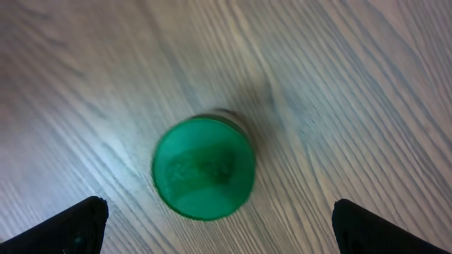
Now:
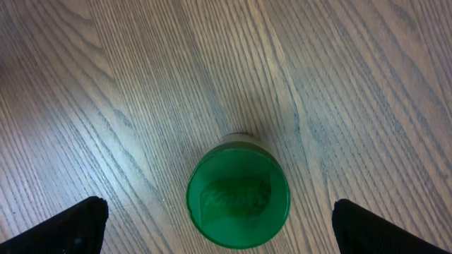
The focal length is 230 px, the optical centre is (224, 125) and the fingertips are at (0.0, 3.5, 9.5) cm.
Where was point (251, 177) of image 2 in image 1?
[213, 146]
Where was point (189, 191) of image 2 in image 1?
[154, 169]
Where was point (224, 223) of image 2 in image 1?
[193, 196]
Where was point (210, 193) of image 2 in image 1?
[174, 168]
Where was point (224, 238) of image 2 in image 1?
[195, 211]
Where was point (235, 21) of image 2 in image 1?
out of view
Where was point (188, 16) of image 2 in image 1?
out of view
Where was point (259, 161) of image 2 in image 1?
[219, 129]
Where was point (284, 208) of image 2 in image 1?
[251, 174]
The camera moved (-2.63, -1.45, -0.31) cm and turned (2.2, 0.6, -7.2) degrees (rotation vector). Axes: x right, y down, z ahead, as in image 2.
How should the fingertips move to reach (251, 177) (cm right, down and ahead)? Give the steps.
Same point in image 1: (213, 146)
Lens distortion: small
With the camera's turn undone = (213, 146) rotated by (-2.2, -0.6, 7.2) degrees = (207, 153)
Parallax in x = 207 - 251 = -44 px
Pixels from centre = 207 - 224 = -17 px
Depth = (focal length × move right - pixels from centre × move ahead) / parallax = (230 × (-2.63) - (-17) × (-0.31)) / (-44) = (-604.9 - 5.27) / (-44) = -610.17 / (-44) = 13.9 cm
Right of the camera = (x - centre x) × depth / focal length = (251 - 224) × 13.9 / 230 = 1.6 cm
Down from the camera = (y - centre y) × depth / focal length = (177 - 125) × 13.9 / 230 = 3.1 cm
Offset = (right, down, depth) - fingertips = (1.6, 3.1, 13.9) - (0.0, 3.5, 9.5) = (1.6, -0.4, 4.4) cm
Is that point where the fingertips would close? no
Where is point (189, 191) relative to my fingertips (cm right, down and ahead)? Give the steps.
Same point in image 1: (154, 169)
Lens distortion: small
With the camera's turn undone = (154, 169) rotated by (-2.2, -0.6, 7.2) degrees = (145, 169)
Parallax in x = 145 - 189 = -44 px
Pixels from centre = 145 - 224 = -79 px
Depth = (focal length × move right - pixels from centre × move ahead) / parallax = (230 × (-2.63) - (-79) × (-0.31)) / (-44) = (-604.9 - 24.49) / (-44) = -629.39 / (-44) = 14.3 cm
Right of the camera = (x - centre x) × depth / focal length = (189 - 224) × 14.3 / 230 = -2.2 cm
Down from the camera = (y - centre y) × depth / focal length = (191 - 125) × 14.3 / 230 = 4.1 cm
Offset = (right, down, depth) - fingertips = (-2.2, 4.1, 14.3) - (0.0, 3.5, 9.5) = (-2.2, 0.6, 4.8) cm
Is that point where the fingertips would close? no
